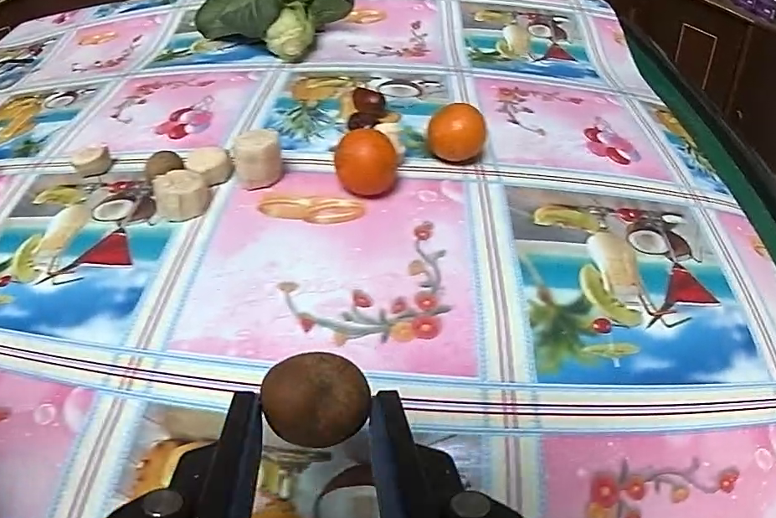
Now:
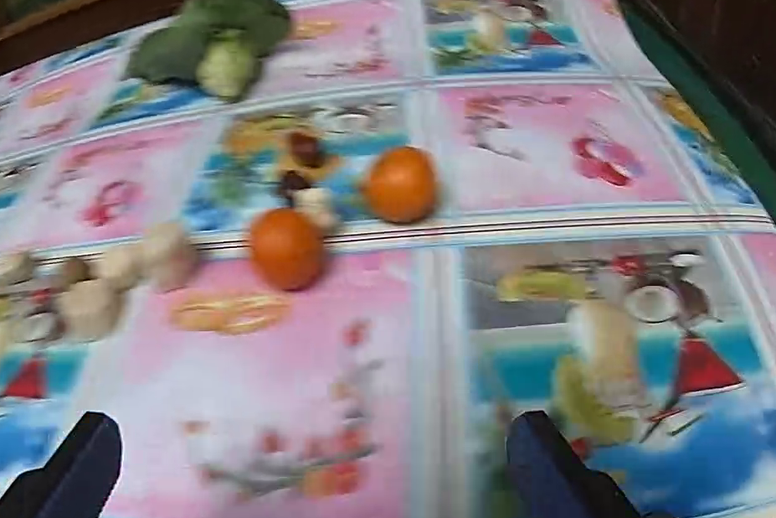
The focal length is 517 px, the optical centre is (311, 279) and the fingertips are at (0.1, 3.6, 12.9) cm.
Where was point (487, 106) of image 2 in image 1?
[515, 95]
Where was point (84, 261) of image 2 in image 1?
[177, 155]
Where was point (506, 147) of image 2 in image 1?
[531, 125]
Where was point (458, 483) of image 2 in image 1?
[516, 338]
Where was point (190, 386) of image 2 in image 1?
[282, 258]
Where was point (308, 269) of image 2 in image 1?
[387, 179]
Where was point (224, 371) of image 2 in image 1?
[313, 249]
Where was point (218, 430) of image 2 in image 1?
[311, 289]
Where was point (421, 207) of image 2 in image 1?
[474, 151]
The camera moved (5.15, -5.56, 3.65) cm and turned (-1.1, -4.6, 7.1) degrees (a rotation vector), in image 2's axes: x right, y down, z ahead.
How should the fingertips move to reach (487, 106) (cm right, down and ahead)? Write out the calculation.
Same point in image 1: (515, 95)
Lens distortion: too large to triangulate
Estimated depth ~ 29.0 cm
Right of the camera ~ 10.8 cm
Down from the camera ~ -10.6 cm
Offset = (right, down, depth) - fingertips = (10.8, -10.6, 29.0) - (0.1, 3.6, 12.9) = (10.7, -14.2, 16.1) cm
Between the fingers? no
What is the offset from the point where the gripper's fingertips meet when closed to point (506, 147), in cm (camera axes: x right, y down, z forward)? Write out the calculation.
Same point in image 1: (531, 125)
Lens distortion: too large to triangulate
Estimated depth ~ 25.8 cm
Right of the camera ~ 10.5 cm
Down from the camera ~ -7.1 cm
Offset = (right, down, depth) - fingertips = (10.5, -7.1, 25.8) - (0.1, 3.6, 12.9) = (10.4, -10.7, 12.9) cm
Between the fingers? no
